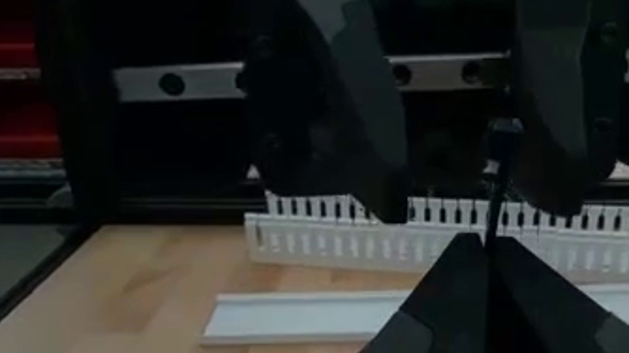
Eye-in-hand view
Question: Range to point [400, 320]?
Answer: Approximately 7.3 centimeters.

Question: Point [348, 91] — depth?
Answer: Maybe 12.7 centimeters.

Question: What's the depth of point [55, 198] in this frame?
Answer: It's 68.1 centimeters away.

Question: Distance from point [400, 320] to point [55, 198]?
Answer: The distance is about 66.5 centimeters.

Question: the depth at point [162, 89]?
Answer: About 17.1 centimeters from the camera.

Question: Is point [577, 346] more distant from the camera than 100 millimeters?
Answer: No

